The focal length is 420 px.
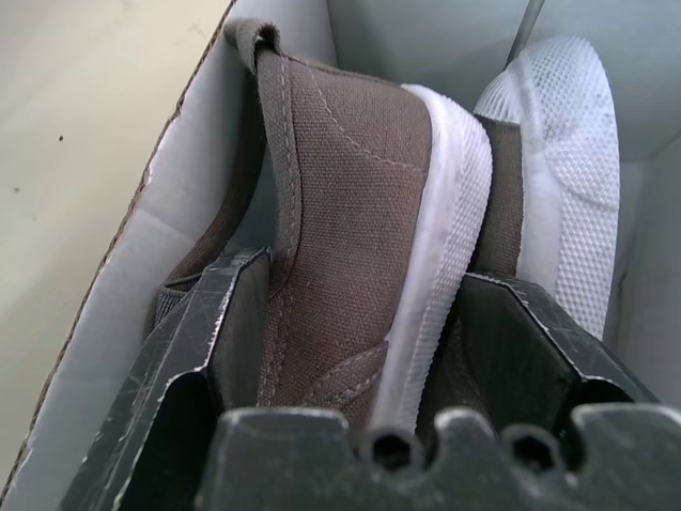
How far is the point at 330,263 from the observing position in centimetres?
9.5

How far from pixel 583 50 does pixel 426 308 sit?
0.281 ft

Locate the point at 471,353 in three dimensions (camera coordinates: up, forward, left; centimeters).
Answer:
(-2.2, 9.4, -2.9)

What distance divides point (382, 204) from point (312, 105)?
27mm

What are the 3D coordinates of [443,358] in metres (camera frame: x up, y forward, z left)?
(-0.024, 0.100, -0.024)

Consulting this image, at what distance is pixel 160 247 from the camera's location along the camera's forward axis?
0.10m

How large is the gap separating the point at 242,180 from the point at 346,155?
29 mm

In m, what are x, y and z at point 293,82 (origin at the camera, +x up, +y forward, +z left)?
(0.038, 0.092, 0.010)

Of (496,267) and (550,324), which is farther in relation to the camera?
(496,267)

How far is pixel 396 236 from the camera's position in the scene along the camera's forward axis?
92 mm

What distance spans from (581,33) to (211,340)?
0.13 m

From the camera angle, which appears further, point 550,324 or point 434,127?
point 434,127

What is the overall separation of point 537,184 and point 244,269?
0.07 m

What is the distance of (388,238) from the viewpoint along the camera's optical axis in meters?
0.09

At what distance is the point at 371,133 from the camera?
0.09m

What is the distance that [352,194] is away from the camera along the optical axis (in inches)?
3.69

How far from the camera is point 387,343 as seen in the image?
9.3 centimetres

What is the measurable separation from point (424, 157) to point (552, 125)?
1.47 inches

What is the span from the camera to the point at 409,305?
0.303 feet

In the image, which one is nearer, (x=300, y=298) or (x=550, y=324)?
(x=550, y=324)

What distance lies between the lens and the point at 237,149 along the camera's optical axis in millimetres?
106
